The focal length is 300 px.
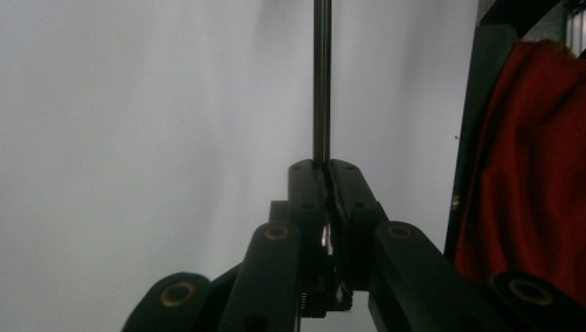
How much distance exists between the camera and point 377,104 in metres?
0.181

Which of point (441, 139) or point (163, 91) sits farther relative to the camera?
point (441, 139)

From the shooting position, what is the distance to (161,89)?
163 mm

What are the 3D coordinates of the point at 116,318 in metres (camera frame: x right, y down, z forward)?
(-0.083, 0.071, 0.139)

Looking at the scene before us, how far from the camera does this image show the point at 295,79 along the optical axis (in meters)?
0.176

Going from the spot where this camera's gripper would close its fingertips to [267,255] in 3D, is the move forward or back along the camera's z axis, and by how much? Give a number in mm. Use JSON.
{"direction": "back", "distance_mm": 50}

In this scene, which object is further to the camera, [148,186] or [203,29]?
[203,29]

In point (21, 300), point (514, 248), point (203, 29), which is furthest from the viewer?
point (514, 248)

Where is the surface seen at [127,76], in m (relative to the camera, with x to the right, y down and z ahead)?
(-0.090, -0.048, 0.161)

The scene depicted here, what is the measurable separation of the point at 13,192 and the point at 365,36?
0.208 metres

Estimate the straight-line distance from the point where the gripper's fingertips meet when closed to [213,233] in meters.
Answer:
0.069

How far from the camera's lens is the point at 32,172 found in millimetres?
145

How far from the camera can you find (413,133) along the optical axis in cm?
18.2

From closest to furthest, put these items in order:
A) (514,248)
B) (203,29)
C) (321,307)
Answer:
1. (321,307)
2. (203,29)
3. (514,248)

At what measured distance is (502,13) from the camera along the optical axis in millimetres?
402

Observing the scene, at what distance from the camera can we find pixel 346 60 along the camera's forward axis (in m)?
0.184

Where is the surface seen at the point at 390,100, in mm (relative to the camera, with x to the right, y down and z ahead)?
(59, -40, 183)

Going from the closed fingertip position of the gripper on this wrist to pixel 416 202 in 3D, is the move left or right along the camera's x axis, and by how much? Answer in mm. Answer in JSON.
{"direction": "right", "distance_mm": 62}

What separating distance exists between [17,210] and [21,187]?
1.1cm

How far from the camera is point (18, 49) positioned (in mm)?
155

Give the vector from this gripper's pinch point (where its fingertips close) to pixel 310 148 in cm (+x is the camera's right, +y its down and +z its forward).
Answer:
(0.0, -1.7, 5.6)

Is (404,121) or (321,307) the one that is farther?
(404,121)

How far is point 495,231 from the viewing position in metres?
0.219

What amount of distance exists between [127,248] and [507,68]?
1.100 ft

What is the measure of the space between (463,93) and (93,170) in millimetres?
220

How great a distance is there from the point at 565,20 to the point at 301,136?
5.151 ft

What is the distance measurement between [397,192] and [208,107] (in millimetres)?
117
